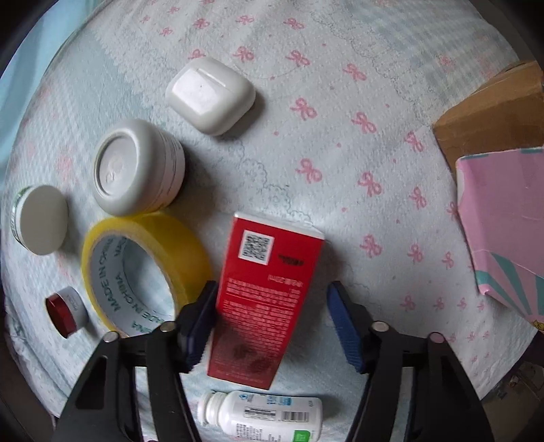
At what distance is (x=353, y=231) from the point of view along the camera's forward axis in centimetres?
12.1

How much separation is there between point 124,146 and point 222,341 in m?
0.112

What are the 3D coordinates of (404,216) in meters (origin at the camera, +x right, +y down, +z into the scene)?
(0.086, -0.011, 0.116)

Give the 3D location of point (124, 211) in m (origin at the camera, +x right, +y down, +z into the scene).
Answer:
(-0.075, -0.011, 0.087)

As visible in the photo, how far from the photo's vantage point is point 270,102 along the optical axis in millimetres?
109

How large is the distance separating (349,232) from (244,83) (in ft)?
0.359

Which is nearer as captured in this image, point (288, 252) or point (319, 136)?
point (288, 252)

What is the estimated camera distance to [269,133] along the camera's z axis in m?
0.113

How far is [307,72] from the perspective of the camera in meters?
0.102

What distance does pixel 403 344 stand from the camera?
0.061 m

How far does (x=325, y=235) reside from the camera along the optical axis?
0.402 feet

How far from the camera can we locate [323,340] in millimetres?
135

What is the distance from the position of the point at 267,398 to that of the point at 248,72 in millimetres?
255

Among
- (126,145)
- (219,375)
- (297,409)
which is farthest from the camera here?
(297,409)

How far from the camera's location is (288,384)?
14.5cm

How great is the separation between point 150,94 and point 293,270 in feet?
0.520

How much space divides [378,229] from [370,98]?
3.38 inches

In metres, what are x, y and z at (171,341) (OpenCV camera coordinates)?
(-0.039, 0.043, 0.067)

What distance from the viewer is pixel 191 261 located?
115mm

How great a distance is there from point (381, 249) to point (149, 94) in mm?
200

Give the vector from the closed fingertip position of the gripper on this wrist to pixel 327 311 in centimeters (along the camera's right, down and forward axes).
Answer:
(3.7, 1.7, 0.2)

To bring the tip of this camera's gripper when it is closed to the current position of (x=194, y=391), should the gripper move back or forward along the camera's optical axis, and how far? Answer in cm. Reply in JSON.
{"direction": "forward", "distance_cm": 2.5}

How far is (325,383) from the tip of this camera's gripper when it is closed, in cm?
10.6

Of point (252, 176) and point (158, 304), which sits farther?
point (158, 304)

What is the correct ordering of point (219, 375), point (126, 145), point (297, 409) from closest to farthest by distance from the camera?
1. point (126, 145)
2. point (219, 375)
3. point (297, 409)

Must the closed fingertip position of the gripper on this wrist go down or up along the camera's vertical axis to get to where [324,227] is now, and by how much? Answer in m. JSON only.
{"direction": "up", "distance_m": 0.040}

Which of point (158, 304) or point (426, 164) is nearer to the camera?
point (426, 164)
